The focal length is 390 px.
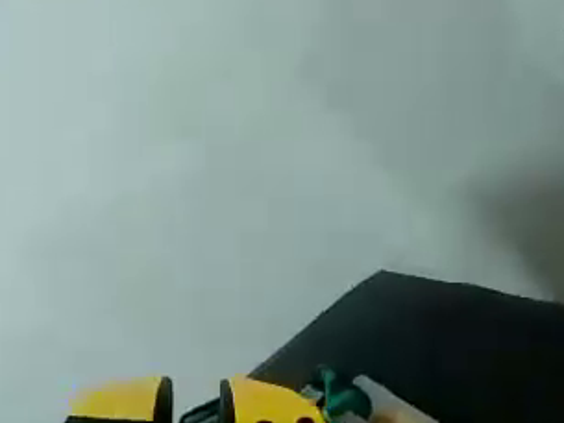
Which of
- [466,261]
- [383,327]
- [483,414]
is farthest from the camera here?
[466,261]

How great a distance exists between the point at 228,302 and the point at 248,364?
0.11 m

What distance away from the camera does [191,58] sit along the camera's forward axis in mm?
627

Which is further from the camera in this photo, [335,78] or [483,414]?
[335,78]

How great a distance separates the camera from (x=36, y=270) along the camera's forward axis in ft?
1.99

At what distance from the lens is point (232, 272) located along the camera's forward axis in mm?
600

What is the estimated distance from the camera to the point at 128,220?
0.61 meters

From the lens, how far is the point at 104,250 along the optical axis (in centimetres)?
60.6

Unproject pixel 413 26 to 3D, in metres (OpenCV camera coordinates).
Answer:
(0.248, -0.320, 0.617)

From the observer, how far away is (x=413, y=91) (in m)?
0.61

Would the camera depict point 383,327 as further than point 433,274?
No

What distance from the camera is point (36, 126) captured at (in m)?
0.63

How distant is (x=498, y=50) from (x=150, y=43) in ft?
2.13

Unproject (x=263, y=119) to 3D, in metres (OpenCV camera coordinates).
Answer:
(-0.027, -0.148, 0.616)

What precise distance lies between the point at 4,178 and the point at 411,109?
763mm

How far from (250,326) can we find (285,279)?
0.298 feet

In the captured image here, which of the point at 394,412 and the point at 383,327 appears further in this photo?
the point at 383,327

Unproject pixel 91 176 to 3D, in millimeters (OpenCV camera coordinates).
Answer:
(-327, -61, 617)

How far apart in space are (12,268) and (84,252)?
0.17 meters

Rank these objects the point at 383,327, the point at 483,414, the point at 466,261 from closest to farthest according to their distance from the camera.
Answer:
the point at 483,414 < the point at 383,327 < the point at 466,261

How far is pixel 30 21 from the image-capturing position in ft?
2.13

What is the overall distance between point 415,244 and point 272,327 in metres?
0.26

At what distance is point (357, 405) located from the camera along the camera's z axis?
164 mm
